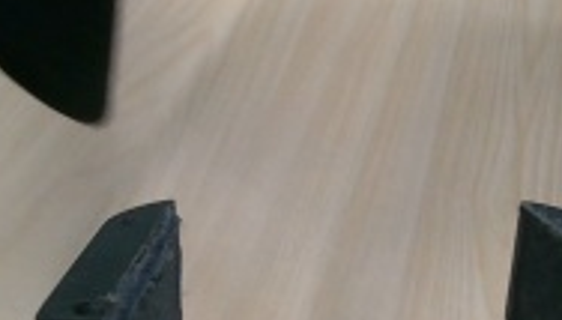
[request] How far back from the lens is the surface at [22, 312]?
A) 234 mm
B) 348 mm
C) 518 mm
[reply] A) 234 mm
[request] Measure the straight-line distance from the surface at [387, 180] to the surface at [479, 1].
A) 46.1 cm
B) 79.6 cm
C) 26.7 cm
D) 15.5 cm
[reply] D) 15.5 cm
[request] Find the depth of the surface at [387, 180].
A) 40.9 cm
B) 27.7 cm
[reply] B) 27.7 cm
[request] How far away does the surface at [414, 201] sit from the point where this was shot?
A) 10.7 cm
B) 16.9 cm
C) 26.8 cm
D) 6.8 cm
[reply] C) 26.8 cm
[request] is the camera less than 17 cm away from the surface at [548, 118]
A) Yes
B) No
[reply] B) No
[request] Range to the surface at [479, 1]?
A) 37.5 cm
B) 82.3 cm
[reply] A) 37.5 cm
